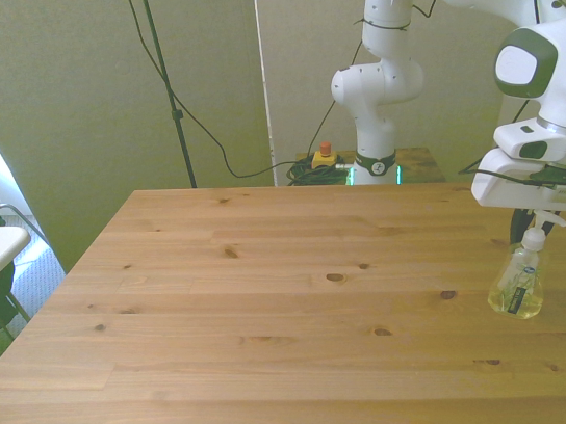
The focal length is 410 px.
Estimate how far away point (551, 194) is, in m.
0.561
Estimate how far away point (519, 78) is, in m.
0.531
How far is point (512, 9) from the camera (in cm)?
66.0
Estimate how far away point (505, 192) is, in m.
0.560
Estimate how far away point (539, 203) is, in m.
0.568
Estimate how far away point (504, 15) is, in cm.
67.3
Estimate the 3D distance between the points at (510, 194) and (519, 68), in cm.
16.5
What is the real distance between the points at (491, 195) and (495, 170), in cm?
4.0
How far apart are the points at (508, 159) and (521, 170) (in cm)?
3.5
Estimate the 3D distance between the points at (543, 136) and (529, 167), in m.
0.046
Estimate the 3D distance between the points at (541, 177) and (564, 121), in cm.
8.3
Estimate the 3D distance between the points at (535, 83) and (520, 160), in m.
0.096
